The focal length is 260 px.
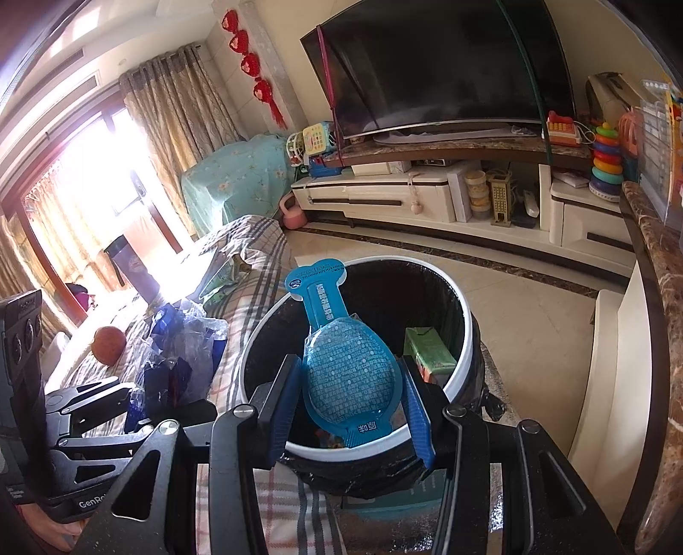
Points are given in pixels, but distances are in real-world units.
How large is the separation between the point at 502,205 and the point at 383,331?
876 mm

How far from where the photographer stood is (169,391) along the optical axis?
0.119 m

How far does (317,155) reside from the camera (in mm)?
1479

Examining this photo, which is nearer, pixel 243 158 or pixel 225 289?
pixel 225 289

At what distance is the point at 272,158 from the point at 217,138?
108.6 centimetres

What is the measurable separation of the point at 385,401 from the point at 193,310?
13.6cm

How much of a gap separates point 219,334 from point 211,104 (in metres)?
2.875

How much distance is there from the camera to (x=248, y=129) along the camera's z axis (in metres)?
2.176

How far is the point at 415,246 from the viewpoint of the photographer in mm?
1181

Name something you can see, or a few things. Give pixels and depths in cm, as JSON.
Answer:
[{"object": "carton", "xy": [427, 346], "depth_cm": 23.0}, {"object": "blue paddle-shaped packet", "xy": [348, 366], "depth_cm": 10.9}]

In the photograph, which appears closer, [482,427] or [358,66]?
[482,427]

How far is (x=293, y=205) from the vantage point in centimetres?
180.9

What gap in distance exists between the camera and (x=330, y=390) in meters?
0.105

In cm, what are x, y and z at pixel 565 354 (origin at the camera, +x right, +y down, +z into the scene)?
(61.2, 17.3, 53.1)

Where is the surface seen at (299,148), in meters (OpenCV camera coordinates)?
(-0.319, -0.965, 1.549)

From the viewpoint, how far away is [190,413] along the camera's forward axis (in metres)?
0.123

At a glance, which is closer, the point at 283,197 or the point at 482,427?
the point at 482,427

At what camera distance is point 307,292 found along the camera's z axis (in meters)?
0.147
